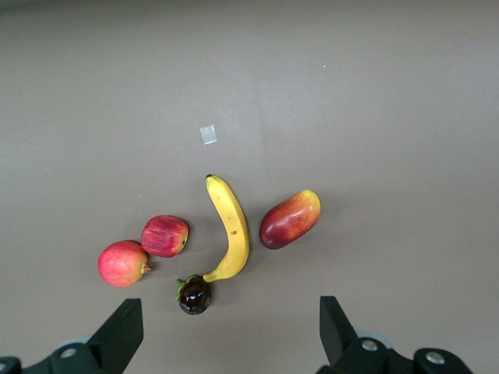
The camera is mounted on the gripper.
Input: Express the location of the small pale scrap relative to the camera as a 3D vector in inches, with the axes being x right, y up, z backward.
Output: [-3.0, 3.9, -20.9]
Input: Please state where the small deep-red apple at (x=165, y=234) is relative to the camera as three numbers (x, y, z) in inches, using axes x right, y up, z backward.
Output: [-5.5, -2.8, -19.3]
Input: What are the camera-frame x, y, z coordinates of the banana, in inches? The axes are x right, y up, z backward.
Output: [-1.8, -0.7, -19.9]
